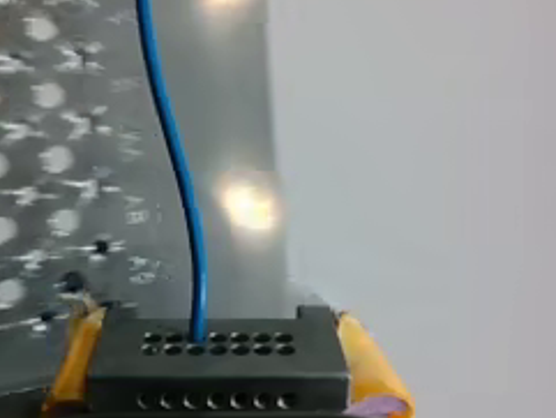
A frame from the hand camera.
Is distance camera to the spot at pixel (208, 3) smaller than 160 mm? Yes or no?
no
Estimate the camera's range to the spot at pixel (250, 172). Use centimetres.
approximately 23.4 cm
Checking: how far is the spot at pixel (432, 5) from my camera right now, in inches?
approximately 10.2 in
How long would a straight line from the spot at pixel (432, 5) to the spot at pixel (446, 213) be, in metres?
approximately 0.074 m
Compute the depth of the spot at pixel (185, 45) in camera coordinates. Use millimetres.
approximately 226 mm
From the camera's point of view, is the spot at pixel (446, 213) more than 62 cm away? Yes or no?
no
